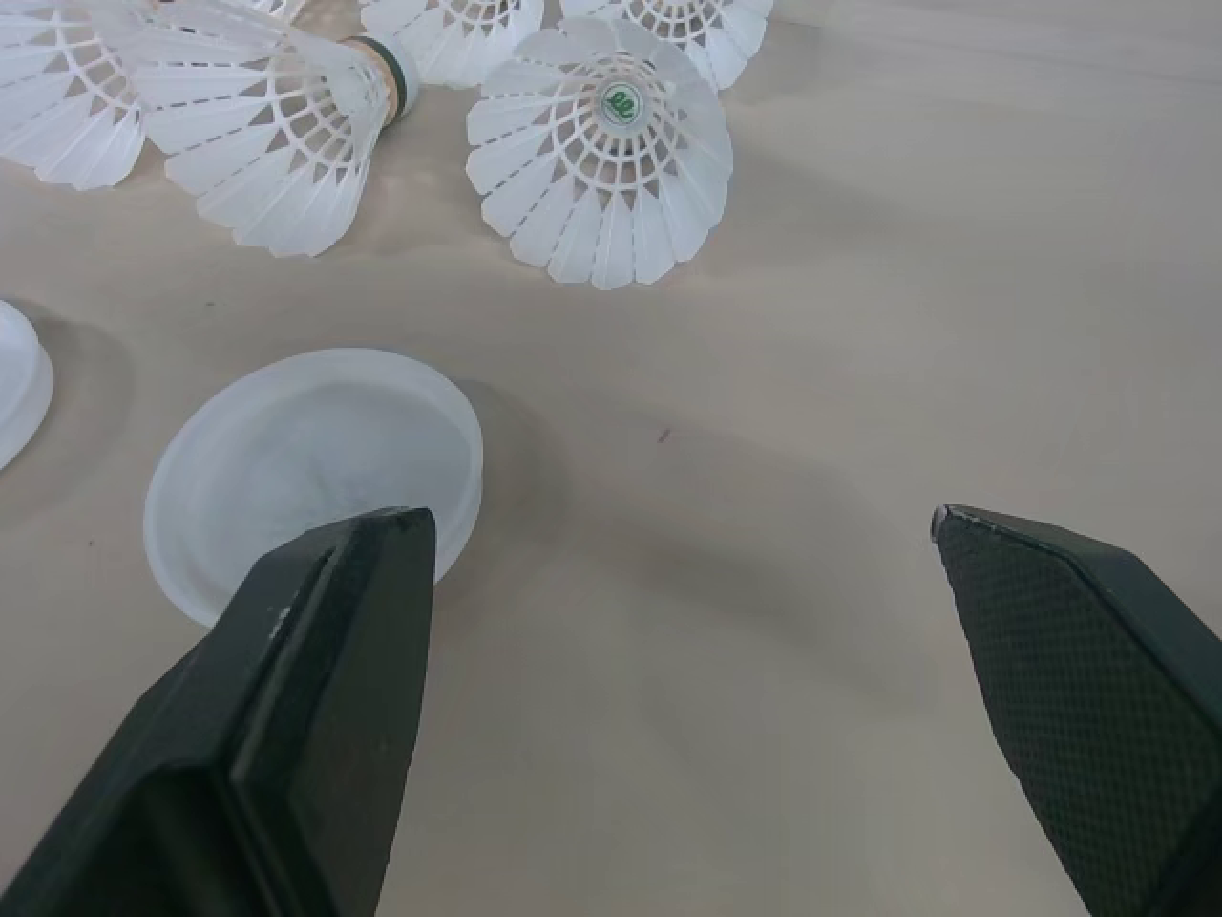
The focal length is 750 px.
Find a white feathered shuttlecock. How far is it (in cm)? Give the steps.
Position in the image: (600, 163)
Endpoints: (508, 64), (695, 252)
Size in the image = sqrt((695 - 508)^2 + (252 - 64)^2) = 265 px
Physical size ≈ 7.2 cm
Distance = focal length * physical size / size in the image = 750 * 7.2 / 265 = 20.4 cm
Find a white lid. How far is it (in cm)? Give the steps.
Position in the image: (325, 438)
Endpoints: (146, 512), (481, 445)
Size in the image = sqrt((481 - 146)^2 + (512 - 445)^2) = 342 px
Physical size ≈ 6.8 cm
Distance = focal length * physical size / size in the image = 750 * 6.8 / 342 = 14.9 cm
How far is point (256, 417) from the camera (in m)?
0.16
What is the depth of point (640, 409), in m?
0.17
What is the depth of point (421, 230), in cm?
20.4
